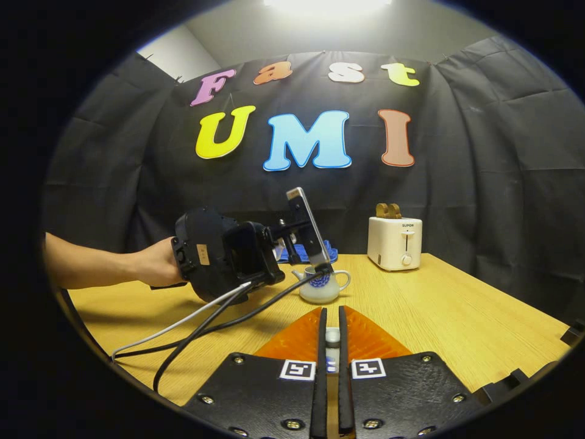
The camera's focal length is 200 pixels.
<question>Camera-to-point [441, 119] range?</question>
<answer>Around 583 millimeters.</answer>
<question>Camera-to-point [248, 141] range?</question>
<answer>Around 788 millimeters.</answer>
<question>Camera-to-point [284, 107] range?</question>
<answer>Around 761 millimeters.</answer>
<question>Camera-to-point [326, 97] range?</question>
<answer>Around 721 millimeters.</answer>
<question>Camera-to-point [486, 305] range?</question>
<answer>Around 177 millimeters.</answer>
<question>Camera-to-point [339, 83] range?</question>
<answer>Around 711 millimeters.</answer>
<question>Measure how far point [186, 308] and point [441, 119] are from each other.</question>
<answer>Around 1156 millimeters.</answer>
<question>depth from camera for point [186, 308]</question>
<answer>Around 293 millimeters.</answer>
